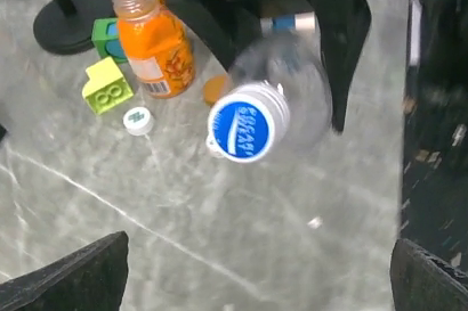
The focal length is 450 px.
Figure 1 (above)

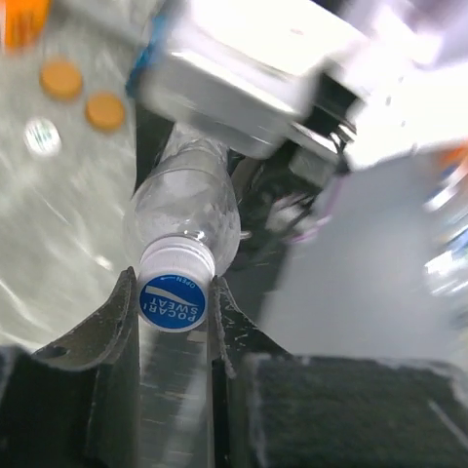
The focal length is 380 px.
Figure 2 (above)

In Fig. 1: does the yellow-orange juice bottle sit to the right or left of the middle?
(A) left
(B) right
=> A
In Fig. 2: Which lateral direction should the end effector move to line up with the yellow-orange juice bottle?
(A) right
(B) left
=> B
